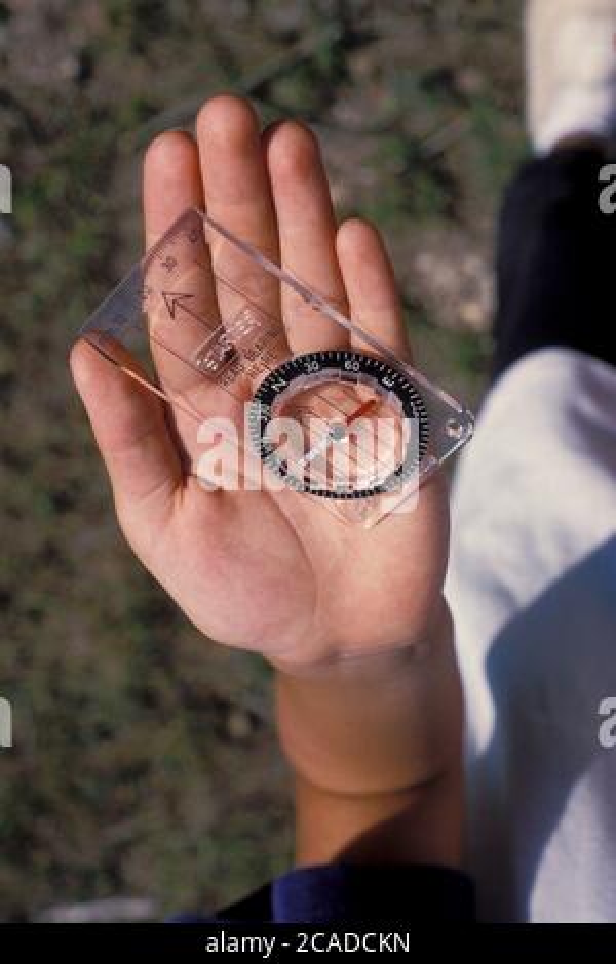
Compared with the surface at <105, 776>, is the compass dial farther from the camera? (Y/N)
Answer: N
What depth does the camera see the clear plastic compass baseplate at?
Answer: 53.1 centimetres
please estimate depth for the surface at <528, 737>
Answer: 55.9 centimetres
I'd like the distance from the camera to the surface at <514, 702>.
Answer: 56.5 centimetres
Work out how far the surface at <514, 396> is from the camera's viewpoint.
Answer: 63.4 centimetres
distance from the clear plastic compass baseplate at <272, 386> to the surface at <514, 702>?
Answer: 12.6 centimetres
